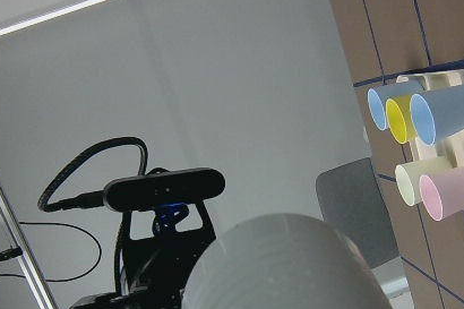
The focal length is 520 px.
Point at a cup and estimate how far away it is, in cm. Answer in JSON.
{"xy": [452, 190], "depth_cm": 79.2}
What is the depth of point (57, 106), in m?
2.18
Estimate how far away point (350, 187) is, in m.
2.03
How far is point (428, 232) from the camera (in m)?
1.15
